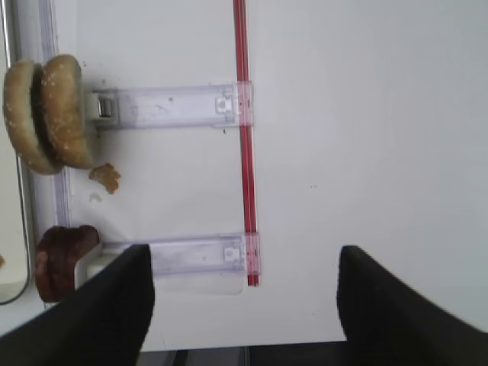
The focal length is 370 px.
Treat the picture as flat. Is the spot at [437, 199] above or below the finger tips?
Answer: above
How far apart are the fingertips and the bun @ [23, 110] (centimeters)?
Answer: around 19.1 cm
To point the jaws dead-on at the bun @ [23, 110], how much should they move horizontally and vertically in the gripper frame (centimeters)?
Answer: left by 13.7 cm, up by 2.4 cm
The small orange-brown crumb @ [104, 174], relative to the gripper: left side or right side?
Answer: left
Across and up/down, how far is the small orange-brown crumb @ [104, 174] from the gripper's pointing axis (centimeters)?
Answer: left by 12.2 cm, down by 4.9 cm
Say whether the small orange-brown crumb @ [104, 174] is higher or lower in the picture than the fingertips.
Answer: higher
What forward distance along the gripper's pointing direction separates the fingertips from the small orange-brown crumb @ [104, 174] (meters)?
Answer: around 0.204 m
